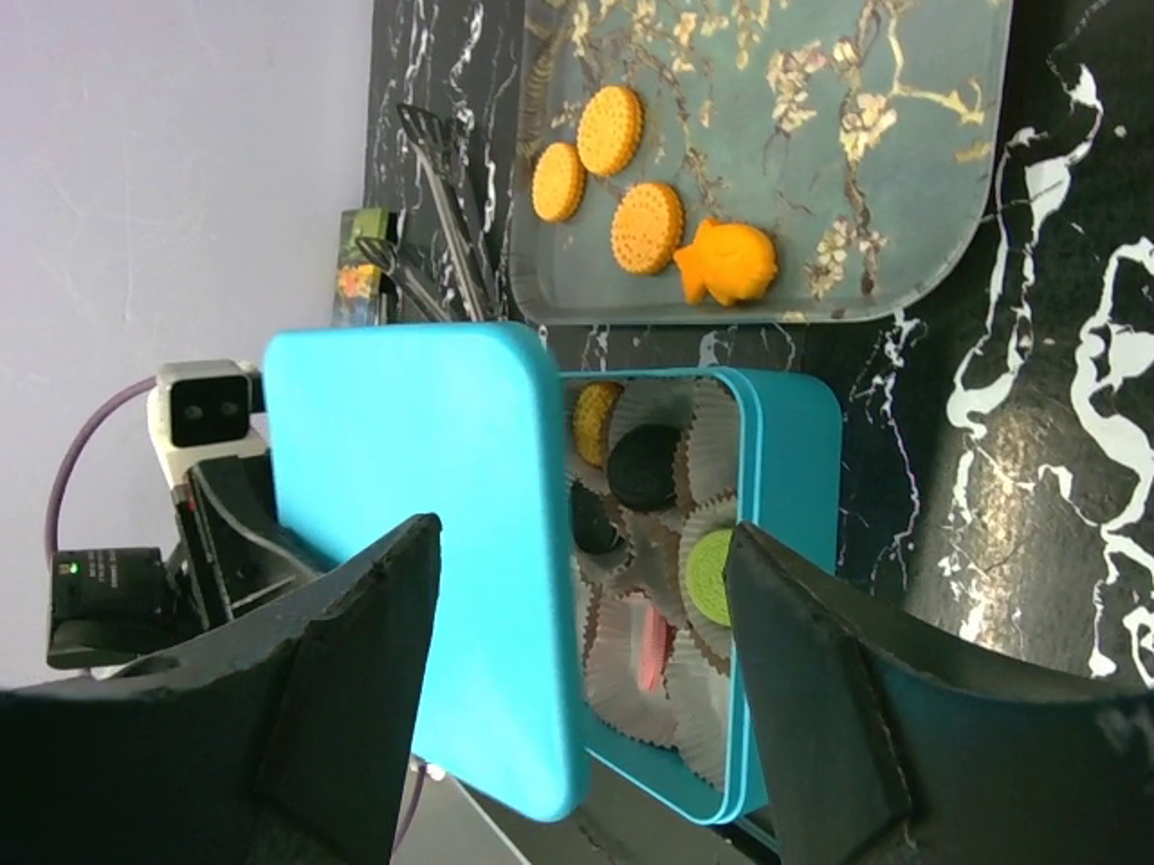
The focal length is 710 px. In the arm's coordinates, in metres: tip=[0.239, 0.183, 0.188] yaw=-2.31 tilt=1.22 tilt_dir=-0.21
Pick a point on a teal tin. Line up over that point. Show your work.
Teal tin: pixel (415, 418)
Going straight down, the gripper lands at: (978, 512)
Offset right in the picture ≈ -0.122 m
Offset up in the picture ≈ 0.036 m
Picture right, in the arm's axes = (cos(yaw), sin(yaw)) = (cos(-2.31), sin(-2.31)) = (-0.674, -0.739)
Picture up, in the arm's axes = (-sin(yaw), cos(yaw)) = (0.739, -0.674)
Move = offset right × picture right + offset up × picture up = -0.122 × (-0.674, -0.739) + 0.036 × (0.739, -0.674) = (0.109, 0.066) m
New position = tip + move = (0.239, 0.183) + (0.109, 0.066) = (0.348, 0.249) m
Length of the move = √(0.109² + 0.066²) = 0.127 m
Lined up already (within 0.02 m)? 0.127 ≥ 0.02, so no
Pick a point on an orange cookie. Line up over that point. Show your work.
Orange cookie: pixel (651, 215)
Going straight down, the gripper lands at: (978, 512)
Offset right in the picture ≈ -0.142 m
Offset up in the picture ≈ 0.150 m
Picture right, in the arm's axes = (cos(yaw), sin(yaw)) = (cos(-2.31), sin(-2.31)) = (-0.674, -0.739)
Picture up, in the arm's axes = (-sin(yaw), cos(yaw)) = (0.739, -0.674)
Move = offset right × picture right + offset up × picture up = -0.142 × (-0.674, -0.739) + 0.150 × (0.739, -0.674) = (0.207, 0.004) m
New position = tip + move = (0.239, 0.183) + (0.207, 0.004) = (0.446, 0.187) m
Length of the move = √(0.207² + 0.004²) = 0.207 m
Lined up already (within 0.02 m)? 0.207 ≥ 0.02, so no
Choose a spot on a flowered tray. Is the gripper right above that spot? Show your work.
Flowered tray: pixel (832, 125)
Going straight down, the gripper lands at: (978, 512)
Offset right in the picture ≈ -0.045 m
Offset up in the picture ≈ 0.159 m
Picture right, in the arm's axes = (cos(yaw), sin(yaw)) = (cos(-2.31), sin(-2.31)) = (-0.674, -0.739)
Picture up, in the arm's axes = (-sin(yaw), cos(yaw)) = (0.739, -0.674)
Move = offset right × picture right + offset up × picture up = -0.045 × (-0.674, -0.739) + 0.159 × (0.739, -0.674) = (0.148, -0.074) m
New position = tip + move = (0.239, 0.183) + (0.148, -0.074) = (0.387, 0.109) m
Length of the move = √(0.148² + (-0.074)²) = 0.165 m
Lined up (within 0.02 m)? 0.165 ≥ 0.02, so no
